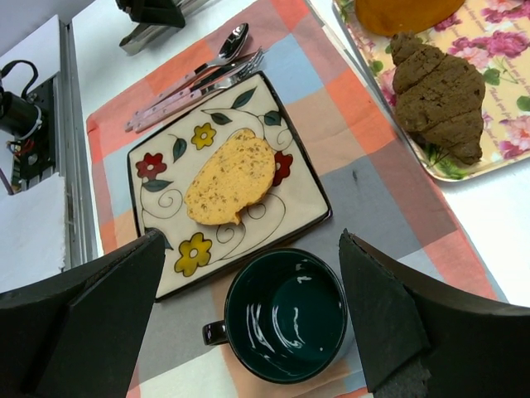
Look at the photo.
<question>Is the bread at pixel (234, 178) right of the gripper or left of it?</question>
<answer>left</answer>
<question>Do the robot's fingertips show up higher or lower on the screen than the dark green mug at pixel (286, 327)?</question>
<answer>higher</answer>
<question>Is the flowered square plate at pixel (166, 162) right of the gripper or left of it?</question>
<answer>left</answer>
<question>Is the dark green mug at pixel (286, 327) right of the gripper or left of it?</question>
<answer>right</answer>
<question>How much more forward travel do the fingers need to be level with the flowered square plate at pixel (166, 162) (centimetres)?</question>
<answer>approximately 21.9 centimetres</answer>
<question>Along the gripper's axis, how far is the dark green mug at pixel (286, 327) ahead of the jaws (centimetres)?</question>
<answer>approximately 1.5 centimetres</answer>
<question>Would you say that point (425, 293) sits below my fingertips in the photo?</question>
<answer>yes</answer>
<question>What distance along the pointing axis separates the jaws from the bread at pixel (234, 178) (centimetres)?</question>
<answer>approximately 14.9 centimetres</answer>
